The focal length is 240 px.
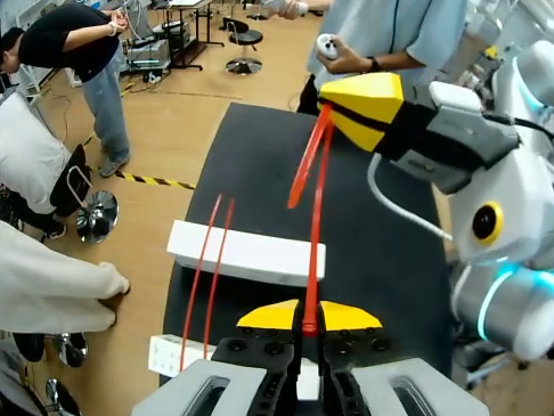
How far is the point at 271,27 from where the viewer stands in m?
2.73

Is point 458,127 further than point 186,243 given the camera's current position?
No

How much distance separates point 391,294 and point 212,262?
0.40 metres

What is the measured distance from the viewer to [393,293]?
498 mm

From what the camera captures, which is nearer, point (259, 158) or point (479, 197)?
point (479, 197)

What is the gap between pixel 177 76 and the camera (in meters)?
1.99

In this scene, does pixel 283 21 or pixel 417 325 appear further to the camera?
pixel 283 21

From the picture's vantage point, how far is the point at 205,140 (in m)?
1.65

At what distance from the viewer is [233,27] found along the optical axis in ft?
5.25

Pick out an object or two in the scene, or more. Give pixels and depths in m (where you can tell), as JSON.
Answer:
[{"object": "red tape", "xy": [317, 194]}, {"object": "white box", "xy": [245, 253], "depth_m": 0.405}]

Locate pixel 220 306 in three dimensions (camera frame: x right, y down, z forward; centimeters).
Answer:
(-12.0, 19.9, 45.9)

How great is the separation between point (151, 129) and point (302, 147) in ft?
5.01

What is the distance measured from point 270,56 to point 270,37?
0.58 meters

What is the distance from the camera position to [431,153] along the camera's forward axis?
0.438 feet

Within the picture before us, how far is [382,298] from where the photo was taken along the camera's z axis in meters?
0.49

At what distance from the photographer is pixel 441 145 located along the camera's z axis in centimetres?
12.4

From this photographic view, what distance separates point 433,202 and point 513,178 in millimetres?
647

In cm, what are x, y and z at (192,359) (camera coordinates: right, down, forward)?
(-14.2, 23.6, 31.0)
